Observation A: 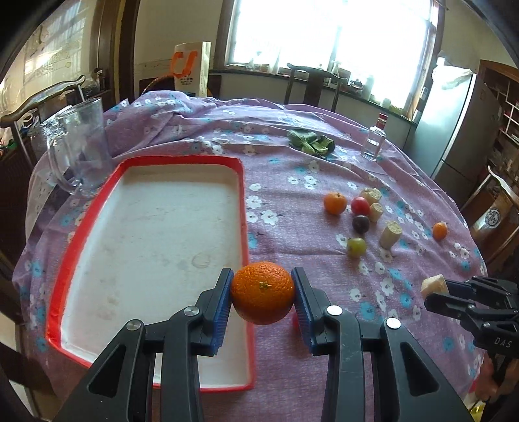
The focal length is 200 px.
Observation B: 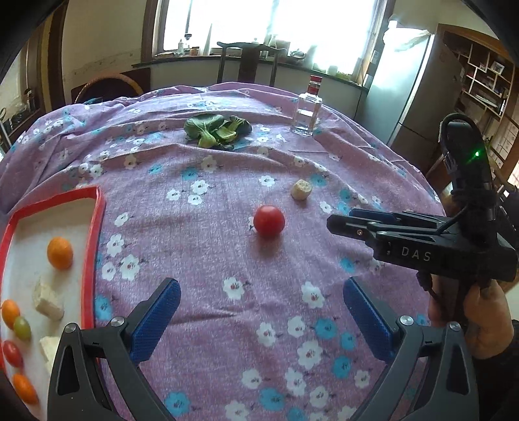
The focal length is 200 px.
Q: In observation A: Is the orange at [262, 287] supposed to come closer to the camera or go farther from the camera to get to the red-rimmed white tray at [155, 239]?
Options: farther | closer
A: farther
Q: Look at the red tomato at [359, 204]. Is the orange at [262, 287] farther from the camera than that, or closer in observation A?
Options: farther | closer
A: closer
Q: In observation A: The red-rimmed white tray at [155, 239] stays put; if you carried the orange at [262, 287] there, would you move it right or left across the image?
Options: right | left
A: left
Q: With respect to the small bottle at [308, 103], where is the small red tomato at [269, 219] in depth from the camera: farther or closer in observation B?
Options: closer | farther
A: closer
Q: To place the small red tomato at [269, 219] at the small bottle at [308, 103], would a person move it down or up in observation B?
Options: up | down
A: up
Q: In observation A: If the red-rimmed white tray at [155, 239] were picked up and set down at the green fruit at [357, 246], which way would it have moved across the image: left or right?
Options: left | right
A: right
